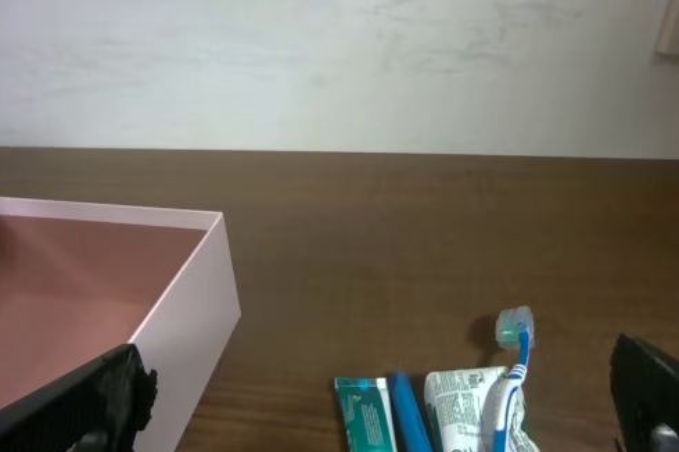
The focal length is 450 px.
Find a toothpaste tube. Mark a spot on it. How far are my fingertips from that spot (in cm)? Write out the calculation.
Where the fingertips would meet: pixel (359, 369), depth ≈ 9.5 cm
Toothpaste tube: pixel (362, 393), depth ≈ 27.6 cm
Forward = object depth - fingertip depth = 27.6 - 9.5 = 18.1 cm
Right of the fingertips ≈ 0.1 cm
Down from the fingertips ≈ 8.2 cm
Distance = sqrt(forward^2 + right^2 + down^2) = sqrt(18.1^2 + 0.1^2 + 8.2^2) = 19.9 cm
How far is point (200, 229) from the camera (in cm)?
30.9
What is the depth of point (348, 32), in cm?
55.5
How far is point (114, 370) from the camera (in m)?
0.082
